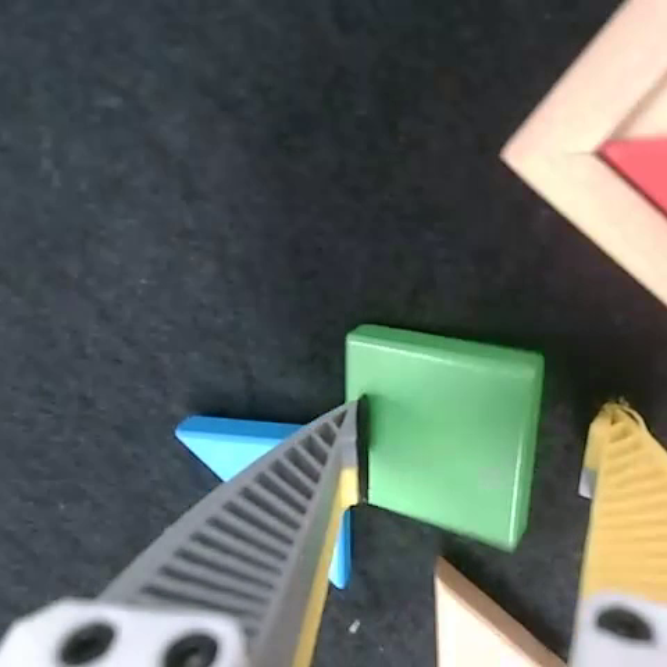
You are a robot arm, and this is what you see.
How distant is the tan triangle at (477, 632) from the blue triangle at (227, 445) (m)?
It's about 0.059 m.
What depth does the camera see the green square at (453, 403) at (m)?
0.109 m.
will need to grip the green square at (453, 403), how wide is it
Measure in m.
0.030 m or so.
